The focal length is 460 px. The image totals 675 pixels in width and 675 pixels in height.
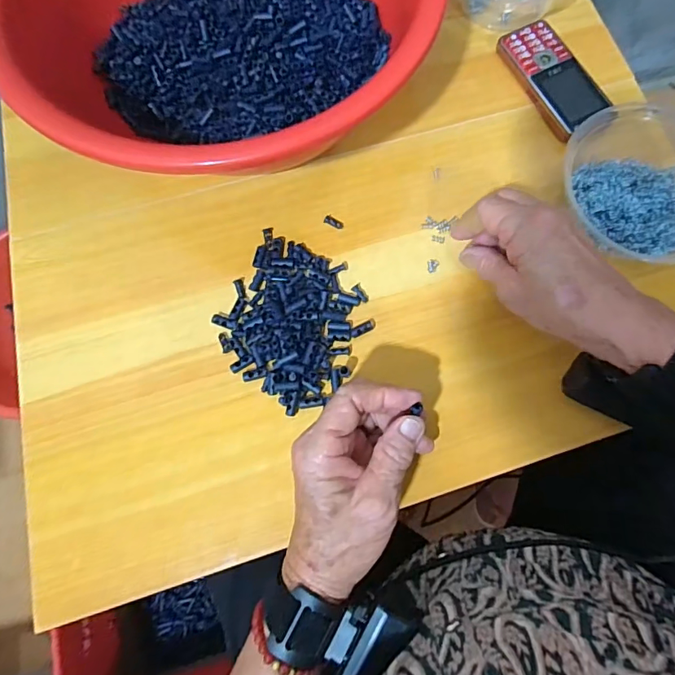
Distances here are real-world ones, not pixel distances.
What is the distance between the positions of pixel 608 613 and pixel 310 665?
0.18 meters

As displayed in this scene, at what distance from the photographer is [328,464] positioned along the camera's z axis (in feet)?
0.97

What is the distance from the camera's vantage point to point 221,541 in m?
0.38

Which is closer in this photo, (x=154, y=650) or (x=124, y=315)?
(x=124, y=315)

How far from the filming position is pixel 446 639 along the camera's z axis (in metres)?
0.30

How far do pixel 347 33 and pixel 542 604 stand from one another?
18.74 inches

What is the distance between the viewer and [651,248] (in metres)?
0.34

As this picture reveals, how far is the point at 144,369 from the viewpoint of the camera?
40.6 cm

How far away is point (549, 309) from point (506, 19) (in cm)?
33.3

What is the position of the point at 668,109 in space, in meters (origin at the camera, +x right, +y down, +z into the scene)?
(0.779, -0.538, 0.945)

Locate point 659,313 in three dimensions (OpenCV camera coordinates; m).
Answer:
(0.199, -0.016, 0.266)

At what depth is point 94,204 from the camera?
1.427ft

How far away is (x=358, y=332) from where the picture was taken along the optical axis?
0.38 meters

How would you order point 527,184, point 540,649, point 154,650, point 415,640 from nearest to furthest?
point 540,649 → point 415,640 → point 527,184 → point 154,650

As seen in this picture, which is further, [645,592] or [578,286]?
[645,592]

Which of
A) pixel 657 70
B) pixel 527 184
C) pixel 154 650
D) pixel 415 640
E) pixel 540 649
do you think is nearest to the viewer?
pixel 540 649

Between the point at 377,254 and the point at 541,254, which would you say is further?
the point at 377,254

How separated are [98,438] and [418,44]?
14.92 inches

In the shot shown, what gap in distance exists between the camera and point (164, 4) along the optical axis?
41.3 centimetres

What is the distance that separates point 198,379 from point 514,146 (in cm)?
34.8

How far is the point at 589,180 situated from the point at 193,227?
0.36 m

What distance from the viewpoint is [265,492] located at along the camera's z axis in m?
0.37

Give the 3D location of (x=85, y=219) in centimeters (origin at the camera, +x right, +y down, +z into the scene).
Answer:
(-22.3, -11.0, 43.4)
